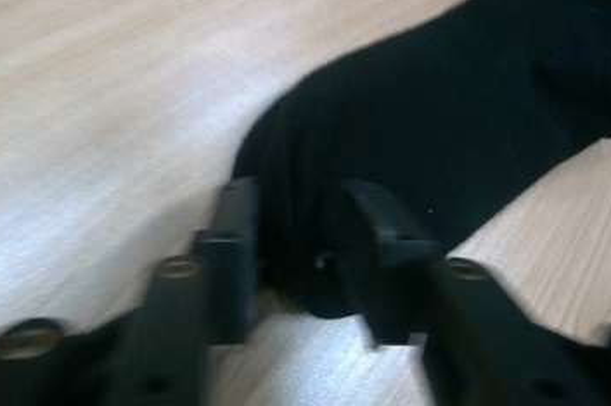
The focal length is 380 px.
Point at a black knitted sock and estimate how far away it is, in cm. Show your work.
Position in the image: (447, 113)
Opposite edges: (387, 40), (496, 211)
Span in pixels = √((496 − 387)² + (211 − 40)²) = 203 px
Real span ≈ 8.2 cm
Distance from the camera = focal length × real span / span in pixels = 380 × 8.2 / 203 = 15.3 cm
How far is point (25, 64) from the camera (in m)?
0.123
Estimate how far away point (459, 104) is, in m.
0.146
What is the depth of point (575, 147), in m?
0.162
